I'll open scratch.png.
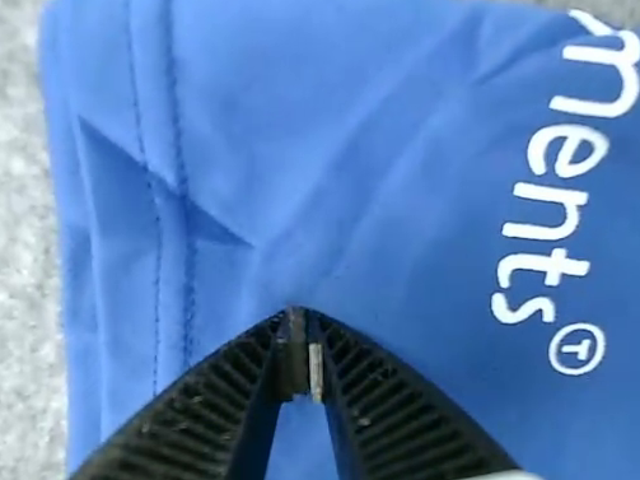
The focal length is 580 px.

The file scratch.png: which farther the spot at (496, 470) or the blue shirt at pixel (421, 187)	The blue shirt at pixel (421, 187)
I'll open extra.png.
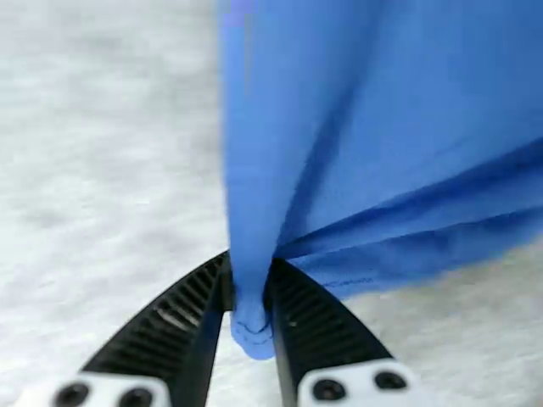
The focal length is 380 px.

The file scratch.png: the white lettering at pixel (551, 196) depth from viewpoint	12 centimeters
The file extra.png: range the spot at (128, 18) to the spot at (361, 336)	12 centimeters
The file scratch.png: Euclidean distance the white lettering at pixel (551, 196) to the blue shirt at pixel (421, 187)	3 centimeters
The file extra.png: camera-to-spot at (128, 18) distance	12 centimeters
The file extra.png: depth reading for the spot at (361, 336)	9 centimeters
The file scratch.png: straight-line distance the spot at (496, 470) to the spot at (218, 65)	8 centimeters
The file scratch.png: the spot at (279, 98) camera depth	11 centimeters
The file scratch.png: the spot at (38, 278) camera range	12 centimeters
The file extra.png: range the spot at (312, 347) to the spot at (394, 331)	12 centimeters
